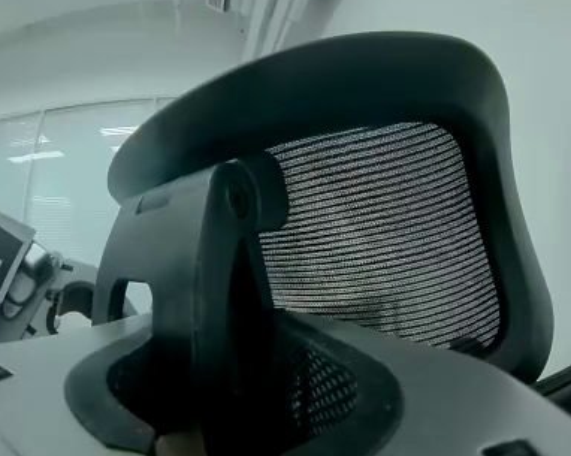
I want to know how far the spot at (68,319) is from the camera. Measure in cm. Along the camera's viewing axis, the spot at (68,319) is 108.2 cm out.
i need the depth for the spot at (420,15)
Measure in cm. The spot at (420,15) is at a depth of 71.1 cm.
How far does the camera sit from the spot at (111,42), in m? Relative to the camera, the spot at (111,42) sits at a depth of 1.248 m.
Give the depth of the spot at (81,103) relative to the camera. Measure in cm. The spot at (81,103) sits 117.0 cm from the camera.
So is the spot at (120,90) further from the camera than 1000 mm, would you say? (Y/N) Y.
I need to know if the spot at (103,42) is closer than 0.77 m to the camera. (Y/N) N.
